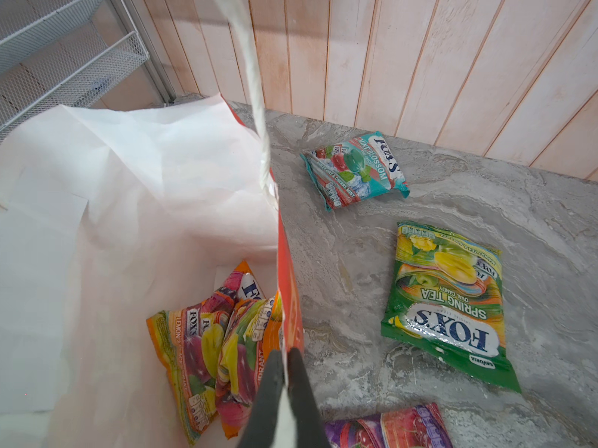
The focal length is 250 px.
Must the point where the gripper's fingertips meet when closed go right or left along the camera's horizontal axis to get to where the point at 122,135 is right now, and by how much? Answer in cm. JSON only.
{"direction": "left", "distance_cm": 11.7}

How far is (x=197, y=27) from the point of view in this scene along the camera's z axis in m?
0.473

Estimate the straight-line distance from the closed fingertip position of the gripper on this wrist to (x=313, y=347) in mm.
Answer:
244

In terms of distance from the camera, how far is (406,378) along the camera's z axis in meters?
0.299

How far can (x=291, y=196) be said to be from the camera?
435 mm

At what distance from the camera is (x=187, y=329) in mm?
247

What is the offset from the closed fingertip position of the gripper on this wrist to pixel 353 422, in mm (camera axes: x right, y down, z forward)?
(62, 142, 170)

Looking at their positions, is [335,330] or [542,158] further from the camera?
[542,158]

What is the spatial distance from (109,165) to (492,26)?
17.59 inches

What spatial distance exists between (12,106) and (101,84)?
154mm

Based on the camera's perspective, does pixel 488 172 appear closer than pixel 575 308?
No

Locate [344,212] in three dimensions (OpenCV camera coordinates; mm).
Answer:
(71, -18, 412)

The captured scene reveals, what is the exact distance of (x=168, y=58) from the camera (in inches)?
21.94

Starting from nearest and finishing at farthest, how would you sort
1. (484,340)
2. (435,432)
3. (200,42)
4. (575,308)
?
1. (435,432)
2. (484,340)
3. (575,308)
4. (200,42)

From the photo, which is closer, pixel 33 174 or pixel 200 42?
pixel 33 174

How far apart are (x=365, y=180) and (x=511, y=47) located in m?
0.229

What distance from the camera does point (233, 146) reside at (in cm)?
17.0

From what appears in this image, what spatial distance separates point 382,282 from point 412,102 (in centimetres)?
28.4

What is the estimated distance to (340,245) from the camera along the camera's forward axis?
38.4 centimetres

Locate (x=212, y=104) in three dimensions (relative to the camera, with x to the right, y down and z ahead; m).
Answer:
(-0.053, -0.069, 0.149)

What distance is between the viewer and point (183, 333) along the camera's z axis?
24.5 cm

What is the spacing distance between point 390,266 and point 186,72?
1.932ft

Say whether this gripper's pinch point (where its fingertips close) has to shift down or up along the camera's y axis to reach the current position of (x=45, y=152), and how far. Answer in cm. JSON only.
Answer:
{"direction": "up", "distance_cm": 9.1}

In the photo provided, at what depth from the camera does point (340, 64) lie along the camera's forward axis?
0.424 metres

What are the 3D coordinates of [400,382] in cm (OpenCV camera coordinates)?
(11.4, 17.0, 29.8)

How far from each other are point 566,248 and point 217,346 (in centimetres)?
46.5

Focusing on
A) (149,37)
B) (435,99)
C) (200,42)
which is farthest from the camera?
(149,37)
